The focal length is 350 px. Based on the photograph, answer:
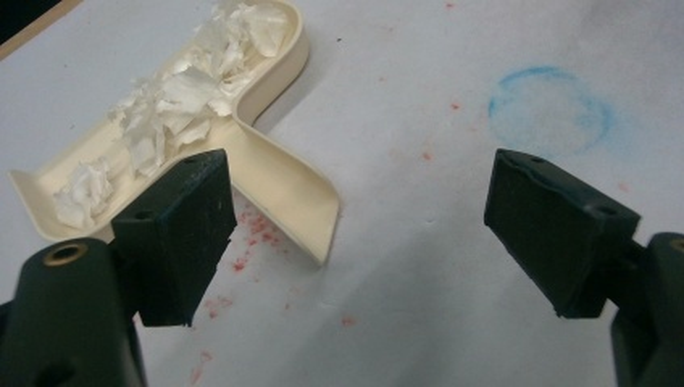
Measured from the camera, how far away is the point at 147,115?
186mm

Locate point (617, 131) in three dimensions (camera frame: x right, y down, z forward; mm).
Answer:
(107, -24, 135)

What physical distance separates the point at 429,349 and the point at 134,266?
9.3 cm

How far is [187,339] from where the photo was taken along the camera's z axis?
0.461 feet

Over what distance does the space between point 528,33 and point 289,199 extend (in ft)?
0.461

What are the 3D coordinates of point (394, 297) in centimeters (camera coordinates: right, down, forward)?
(1.9, 3.8, 12.8)

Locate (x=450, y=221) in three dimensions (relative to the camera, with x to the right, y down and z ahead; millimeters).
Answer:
(42, 11, 136)

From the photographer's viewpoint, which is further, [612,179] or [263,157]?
[263,157]

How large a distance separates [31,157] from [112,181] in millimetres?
82

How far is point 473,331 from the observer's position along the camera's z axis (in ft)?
0.383

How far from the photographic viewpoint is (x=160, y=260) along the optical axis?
0.071 metres

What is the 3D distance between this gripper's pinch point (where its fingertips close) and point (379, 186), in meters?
0.045

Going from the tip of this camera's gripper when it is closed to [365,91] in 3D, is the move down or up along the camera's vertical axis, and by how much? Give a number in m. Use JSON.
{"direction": "up", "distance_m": 0.048}

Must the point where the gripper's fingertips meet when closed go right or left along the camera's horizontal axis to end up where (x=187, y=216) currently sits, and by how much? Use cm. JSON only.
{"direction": "left", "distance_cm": 4.0}

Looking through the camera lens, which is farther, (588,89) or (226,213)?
(588,89)

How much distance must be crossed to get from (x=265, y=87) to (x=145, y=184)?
0.081 meters

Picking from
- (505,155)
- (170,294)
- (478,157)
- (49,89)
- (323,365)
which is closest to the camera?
(170,294)

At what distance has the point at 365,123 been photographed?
0.555 feet

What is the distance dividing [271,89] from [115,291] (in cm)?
14.6

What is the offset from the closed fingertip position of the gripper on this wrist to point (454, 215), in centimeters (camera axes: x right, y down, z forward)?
(3.9, 1.3, 2.9)

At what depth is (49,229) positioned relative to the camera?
183 millimetres

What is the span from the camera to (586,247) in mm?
69

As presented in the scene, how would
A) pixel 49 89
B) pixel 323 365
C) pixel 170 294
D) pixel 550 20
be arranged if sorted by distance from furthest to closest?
pixel 49 89
pixel 550 20
pixel 323 365
pixel 170 294

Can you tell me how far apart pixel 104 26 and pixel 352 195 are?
0.922 ft

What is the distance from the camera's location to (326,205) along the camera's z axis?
0.153 metres

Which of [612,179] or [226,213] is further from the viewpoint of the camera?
[612,179]

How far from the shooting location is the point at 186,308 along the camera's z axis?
0.077 metres
